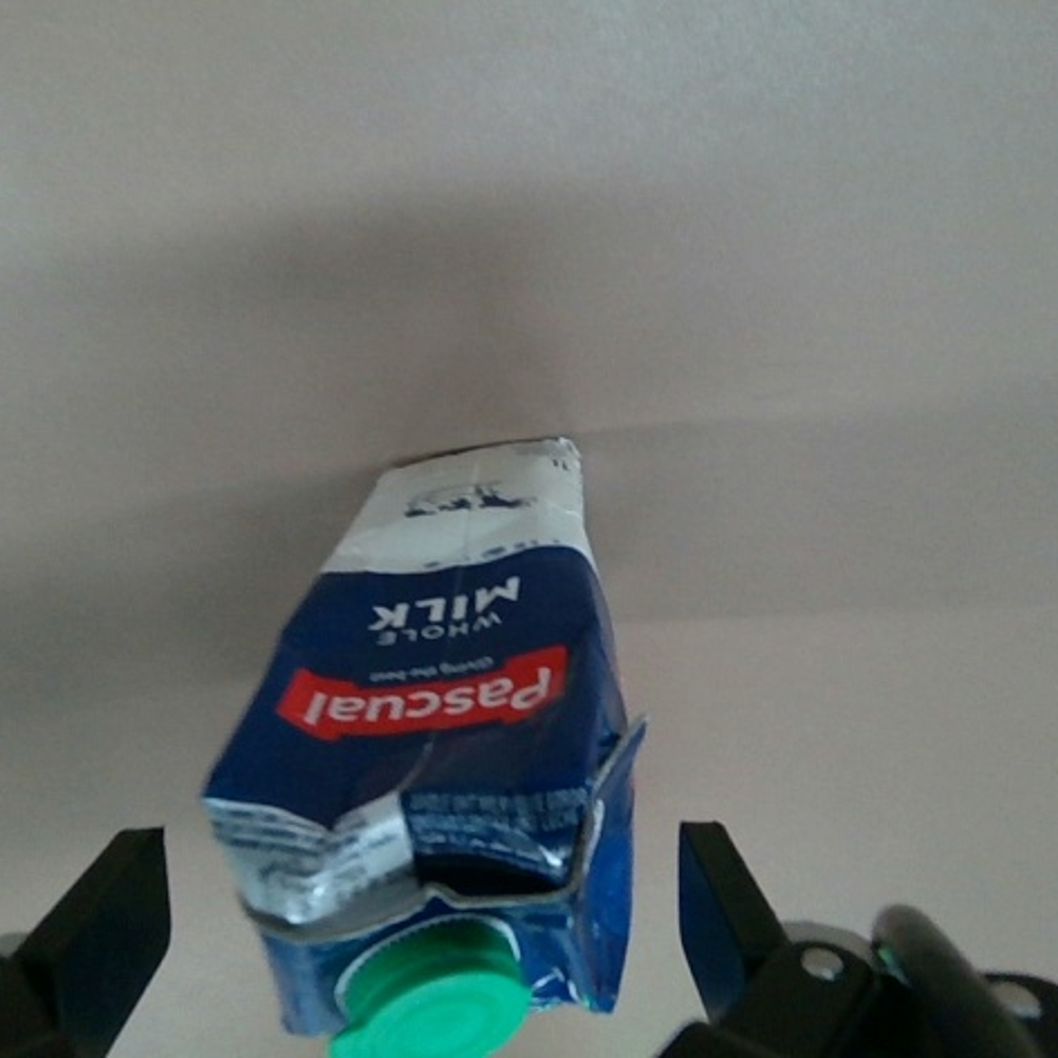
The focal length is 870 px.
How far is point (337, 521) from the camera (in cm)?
33.4
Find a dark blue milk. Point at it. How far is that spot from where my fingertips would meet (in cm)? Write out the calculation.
Where the fingertips would meet: at (423, 839), depth: about 16.4 cm
Dark blue milk: at (433, 725), depth: about 15.6 cm
Ahead = object depth - fingertip depth = 15.6 - 16.4 = -0.8 cm
Right of the fingertips: about 0.2 cm
Down from the fingertips: about -2.3 cm
Distance = sqrt(ahead^2 + right^2 + down^2) = sqrt((-0.8)^2 + 0.2^2 + (-2.3)^2) = 2.4 cm
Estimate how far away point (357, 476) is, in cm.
32.6
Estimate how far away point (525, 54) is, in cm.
26.2
